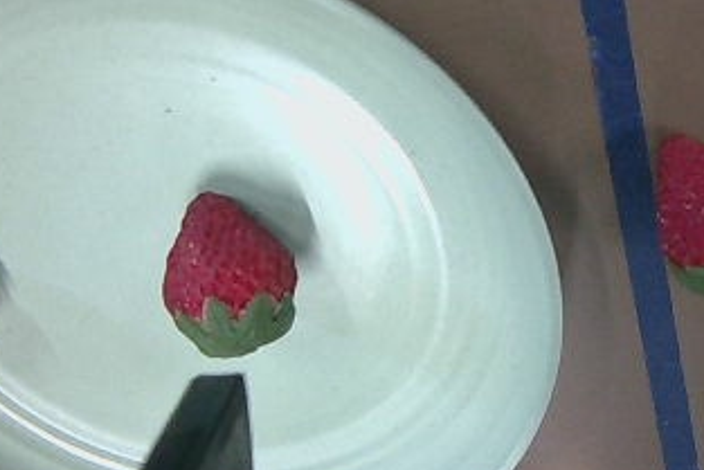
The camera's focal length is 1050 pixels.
What's the length of the vector from the plate @ (16, 106) to the strawberry @ (228, 291)?
(A) 9.9 centimetres (B) 14.3 centimetres (C) 6.8 centimetres (D) 20.8 centimetres

C

What does the strawberry @ (228, 291) measure across?
(A) 3.4 centimetres (B) 1.9 centimetres

A

How far into the scene is the strawberry @ (228, 291), counting from the camera?
(A) 14.4 centimetres (B) 24.2 centimetres (C) 40.5 centimetres (D) 8.6 centimetres

B

What is the distance between the camera and the plate @ (16, 106)?
(A) 37.0 centimetres (B) 16.8 centimetres (C) 24.9 centimetres

C

